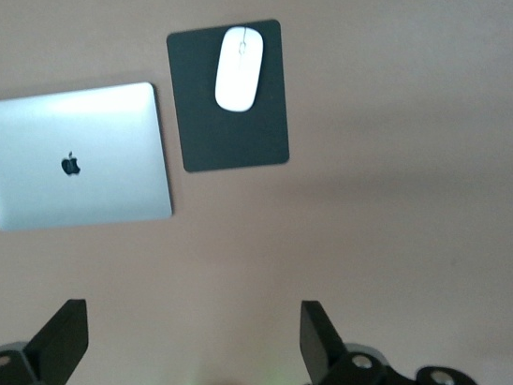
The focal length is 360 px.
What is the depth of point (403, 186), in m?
0.556
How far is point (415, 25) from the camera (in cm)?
49.8
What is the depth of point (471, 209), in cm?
55.7
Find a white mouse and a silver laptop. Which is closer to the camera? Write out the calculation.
White mouse: at (241, 51), depth ≈ 50.2 cm
Silver laptop: at (68, 158), depth ≈ 57.4 cm
Depths: 50.2 < 57.4
Closer to the camera: white mouse
